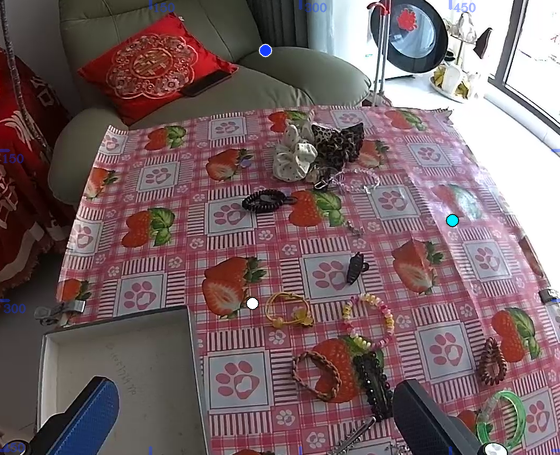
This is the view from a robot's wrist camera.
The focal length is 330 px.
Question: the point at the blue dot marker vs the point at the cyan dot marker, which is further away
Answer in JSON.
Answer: {"answer": "point at the blue dot marker"}

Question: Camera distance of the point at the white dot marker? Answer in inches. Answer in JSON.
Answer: {"answer_in": 15.4}

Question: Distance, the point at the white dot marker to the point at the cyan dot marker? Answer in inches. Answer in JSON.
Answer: {"answer_in": 13.4}

